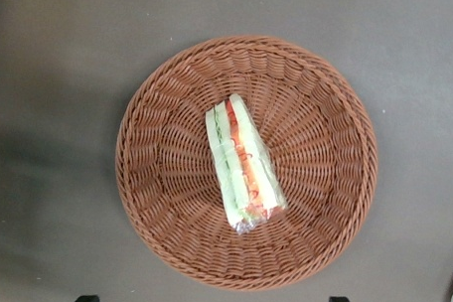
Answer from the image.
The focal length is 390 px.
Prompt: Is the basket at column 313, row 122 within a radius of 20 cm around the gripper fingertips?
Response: nope

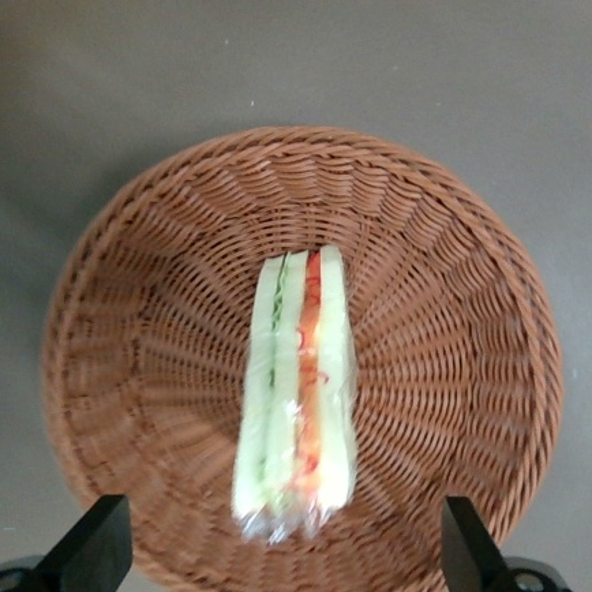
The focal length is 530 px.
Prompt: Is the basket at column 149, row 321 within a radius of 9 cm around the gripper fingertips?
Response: nope

